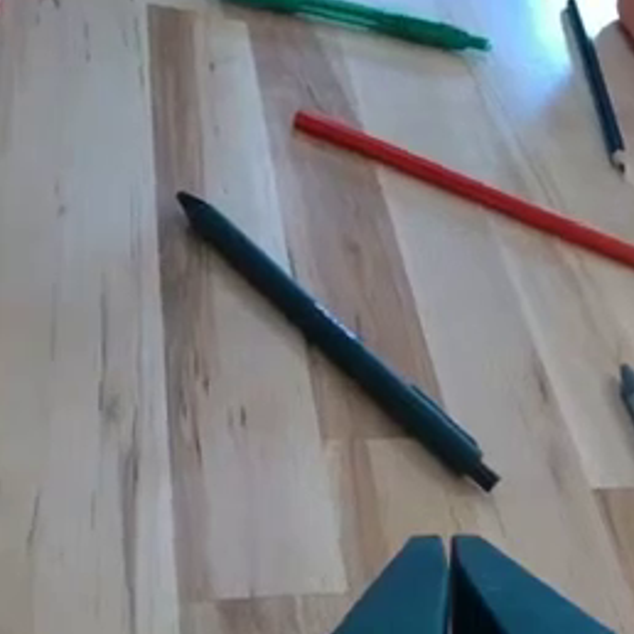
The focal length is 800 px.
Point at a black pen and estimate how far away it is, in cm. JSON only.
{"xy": [399, 396], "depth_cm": 24.6}
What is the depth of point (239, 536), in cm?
20.8
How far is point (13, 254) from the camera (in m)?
0.241
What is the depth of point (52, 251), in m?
0.246
